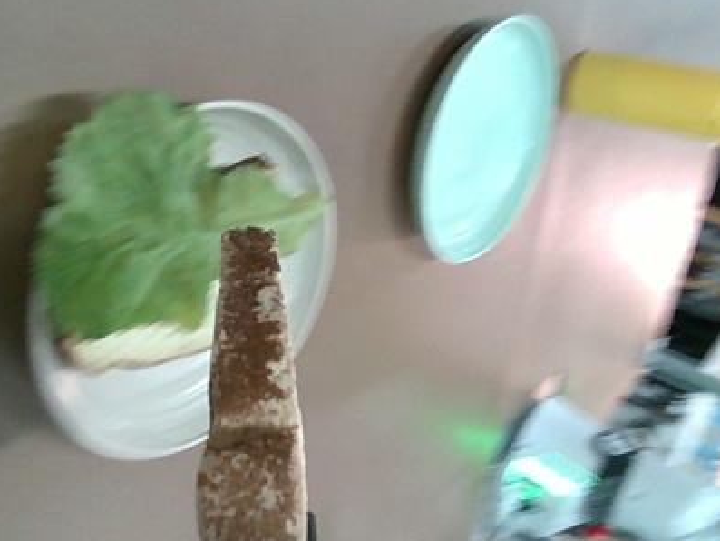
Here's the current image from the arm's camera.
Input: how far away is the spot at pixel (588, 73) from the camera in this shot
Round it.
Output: 72 cm
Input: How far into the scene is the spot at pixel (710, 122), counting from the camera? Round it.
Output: 66 cm
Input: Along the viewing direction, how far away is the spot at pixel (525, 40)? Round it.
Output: 58 cm
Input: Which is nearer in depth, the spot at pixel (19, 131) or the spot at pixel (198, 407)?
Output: the spot at pixel (19, 131)
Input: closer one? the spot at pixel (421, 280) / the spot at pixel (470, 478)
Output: the spot at pixel (421, 280)
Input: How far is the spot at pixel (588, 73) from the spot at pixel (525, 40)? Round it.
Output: 17 cm
